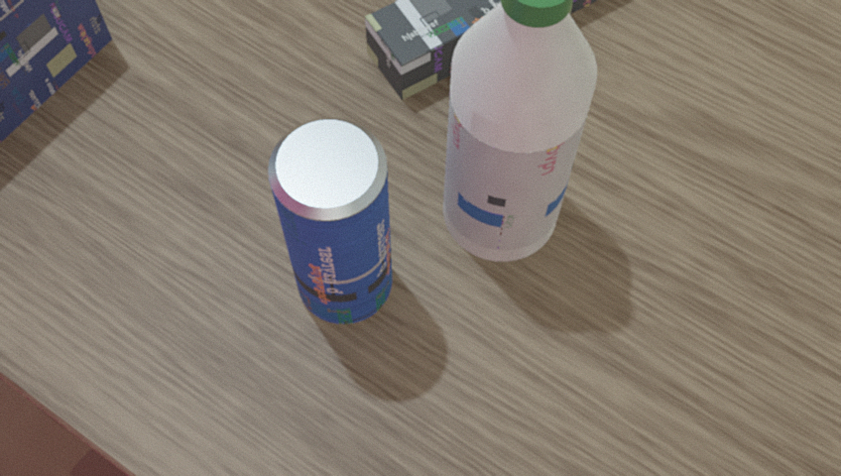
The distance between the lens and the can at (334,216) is 43 cm.
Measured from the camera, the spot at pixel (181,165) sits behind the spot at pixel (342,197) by 16 cm.
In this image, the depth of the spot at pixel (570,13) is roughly 64 cm.
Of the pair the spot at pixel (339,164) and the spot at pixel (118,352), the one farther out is the spot at pixel (118,352).
